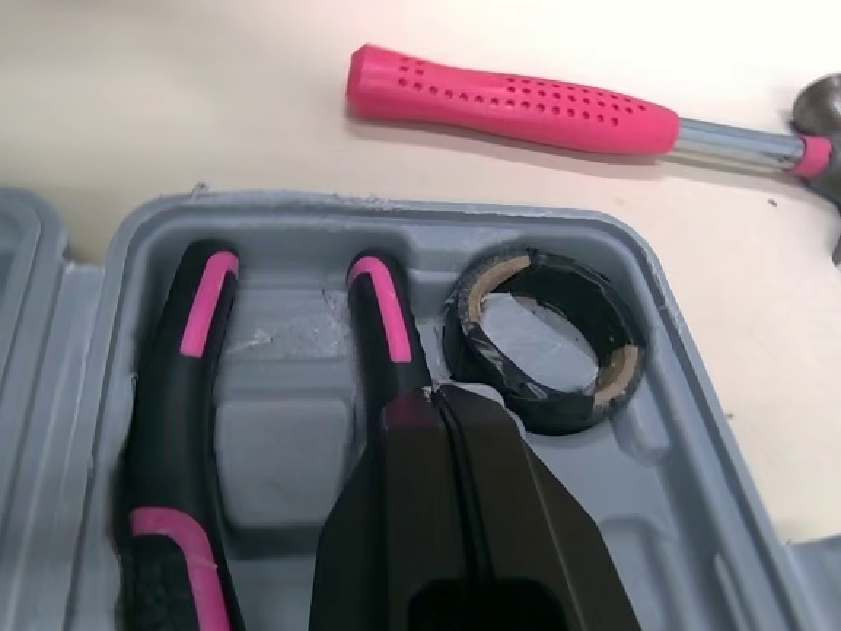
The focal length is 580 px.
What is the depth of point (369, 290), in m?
0.126
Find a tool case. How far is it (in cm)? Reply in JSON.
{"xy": [26, 338], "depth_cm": 10.7}
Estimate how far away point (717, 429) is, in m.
0.119
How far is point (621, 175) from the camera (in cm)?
19.4
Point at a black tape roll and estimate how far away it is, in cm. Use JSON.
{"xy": [557, 283], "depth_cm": 14.0}
